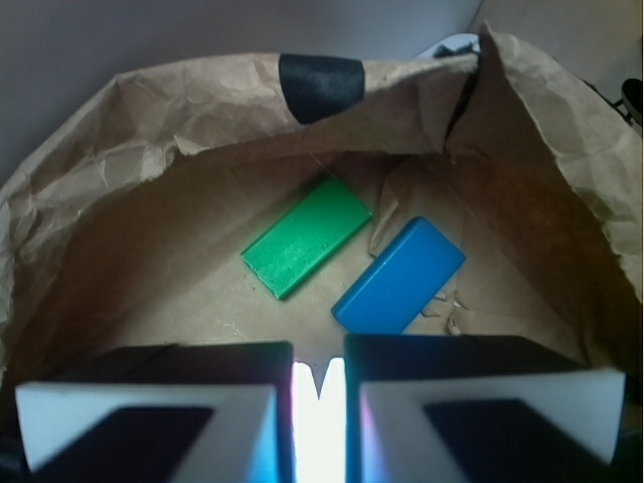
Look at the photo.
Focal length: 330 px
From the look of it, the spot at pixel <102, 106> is 3 in from the camera.
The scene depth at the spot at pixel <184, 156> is 4 in.
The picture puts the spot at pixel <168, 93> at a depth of 3 in.
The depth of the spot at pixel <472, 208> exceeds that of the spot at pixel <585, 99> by 4 in.
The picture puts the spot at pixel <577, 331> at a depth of 6 in.
